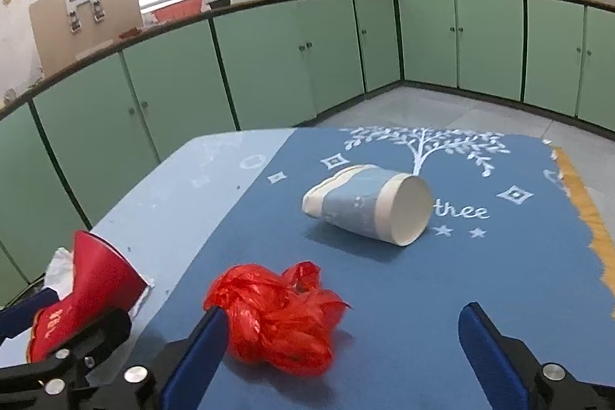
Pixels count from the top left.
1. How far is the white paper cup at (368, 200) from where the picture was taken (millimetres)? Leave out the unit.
213
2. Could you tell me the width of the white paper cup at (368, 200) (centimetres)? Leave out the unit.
5.2
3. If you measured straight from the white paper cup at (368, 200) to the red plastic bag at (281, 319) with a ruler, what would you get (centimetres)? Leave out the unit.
10.0
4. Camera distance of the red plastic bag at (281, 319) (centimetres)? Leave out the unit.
14.8
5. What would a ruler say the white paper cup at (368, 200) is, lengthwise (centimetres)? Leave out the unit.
8.8
